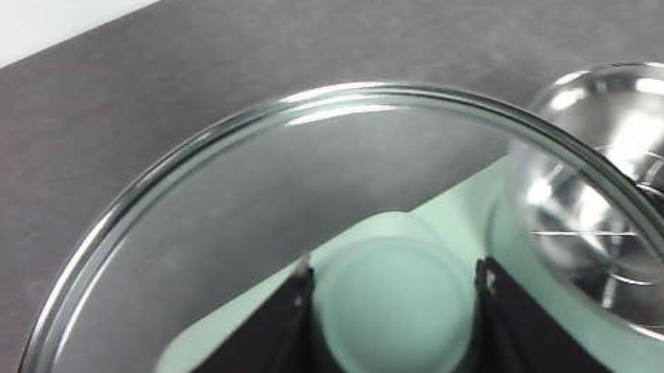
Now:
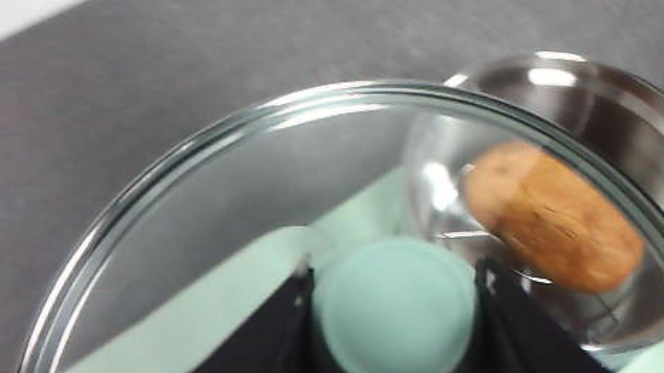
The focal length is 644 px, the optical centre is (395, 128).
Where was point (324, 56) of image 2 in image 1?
[410, 56]
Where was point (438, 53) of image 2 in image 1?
[521, 59]
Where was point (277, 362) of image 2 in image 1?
on the gripper
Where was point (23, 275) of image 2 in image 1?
hidden
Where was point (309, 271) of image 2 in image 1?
on the gripper
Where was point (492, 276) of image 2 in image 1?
on the gripper
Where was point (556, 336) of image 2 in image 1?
on the gripper
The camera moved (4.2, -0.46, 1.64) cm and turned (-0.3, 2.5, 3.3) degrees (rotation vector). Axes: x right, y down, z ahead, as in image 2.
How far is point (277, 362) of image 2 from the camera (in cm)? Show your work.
Match in image 1: it moves with the camera, so can't triangulate
Estimated depth ≈ 8.9 cm
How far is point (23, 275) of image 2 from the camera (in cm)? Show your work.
Match in image 1: hidden, so can't triangulate
Estimated depth ≈ 41.8 cm
